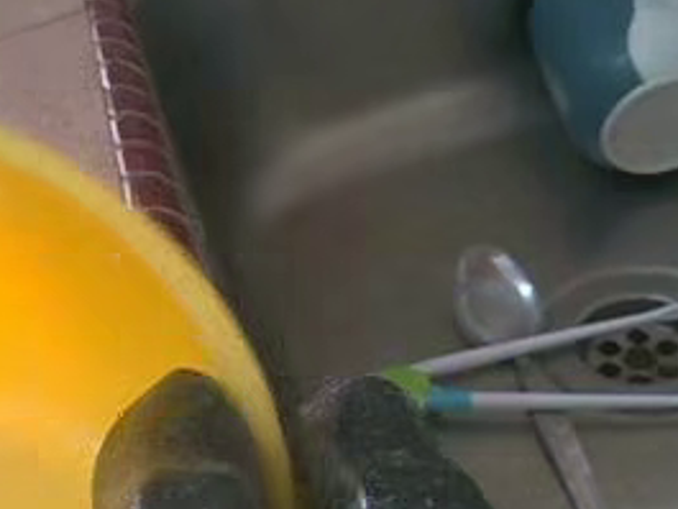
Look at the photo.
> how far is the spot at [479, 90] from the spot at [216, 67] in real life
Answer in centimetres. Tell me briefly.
Roughly 14.6 cm in a straight line.
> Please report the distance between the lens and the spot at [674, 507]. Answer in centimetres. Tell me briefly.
Looks like 38.8 cm.
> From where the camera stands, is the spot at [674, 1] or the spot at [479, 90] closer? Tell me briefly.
Should be the spot at [674, 1].
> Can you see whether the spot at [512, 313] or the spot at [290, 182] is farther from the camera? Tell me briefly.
Looks like the spot at [290, 182].
